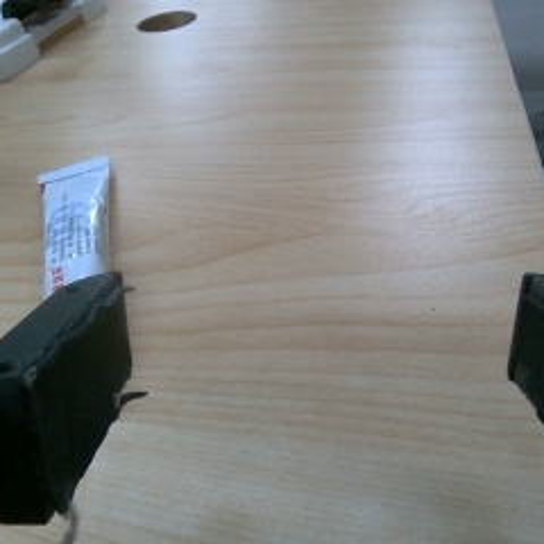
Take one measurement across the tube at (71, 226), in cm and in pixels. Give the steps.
Physical span ≈ 2.4 cm
Opposite edges: (43, 227), (107, 225)
Span in pixels = √((107 − 43)² + (227 − 225)²) = 64 px
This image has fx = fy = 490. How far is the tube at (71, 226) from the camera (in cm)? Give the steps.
Depth = focal length × physical span / span in pixels = 490 × 2.4 / 64 = 18.4 cm
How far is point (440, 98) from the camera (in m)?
0.256
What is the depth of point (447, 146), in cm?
22.3
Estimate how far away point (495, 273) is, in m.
0.165
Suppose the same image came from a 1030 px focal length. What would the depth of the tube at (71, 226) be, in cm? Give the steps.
Depth = focal length × physical span / span in pixels = 1030 × 2.4 / 64 = 38.6 cm
